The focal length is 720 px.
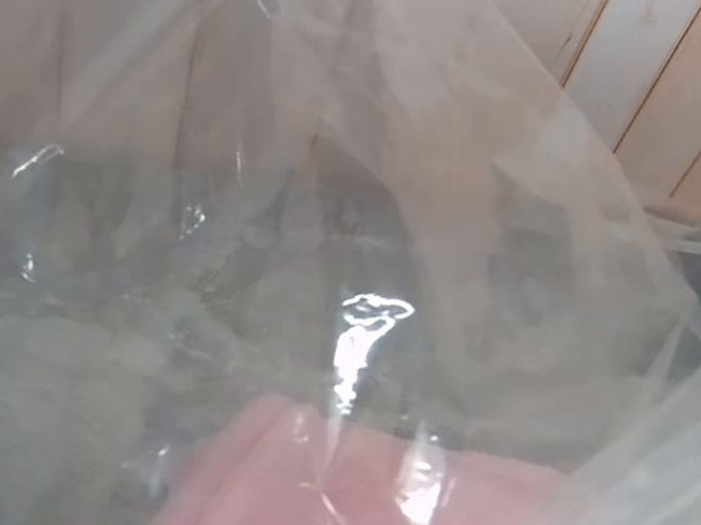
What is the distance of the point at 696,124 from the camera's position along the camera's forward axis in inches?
19.12

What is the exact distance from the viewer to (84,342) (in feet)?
0.949

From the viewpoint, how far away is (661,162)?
0.499 m

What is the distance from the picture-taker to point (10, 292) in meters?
0.295

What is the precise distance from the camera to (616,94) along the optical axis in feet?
1.483

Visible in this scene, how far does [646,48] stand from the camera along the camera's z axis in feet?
1.439
